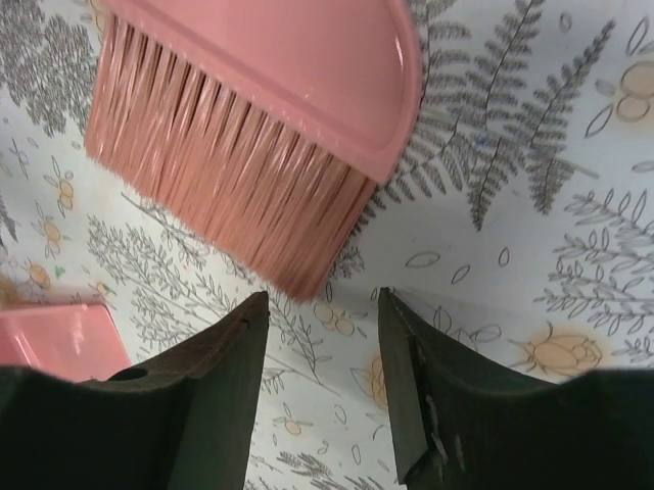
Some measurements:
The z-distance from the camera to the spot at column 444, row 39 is 11.1 centimeters.
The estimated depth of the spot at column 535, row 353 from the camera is 13.6 centimeters.
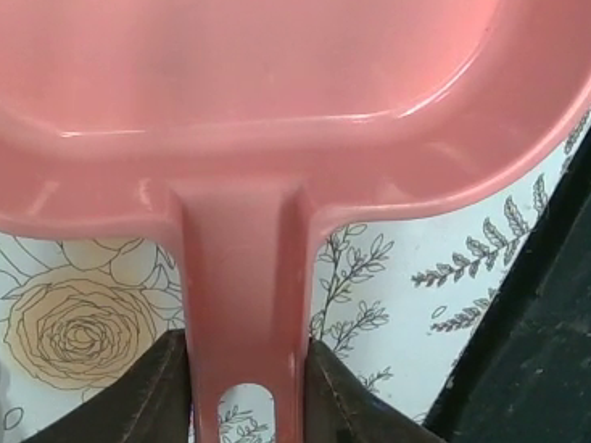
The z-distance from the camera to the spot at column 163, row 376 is 10.9 centimeters.
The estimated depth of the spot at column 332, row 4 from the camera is 13.3 centimeters.
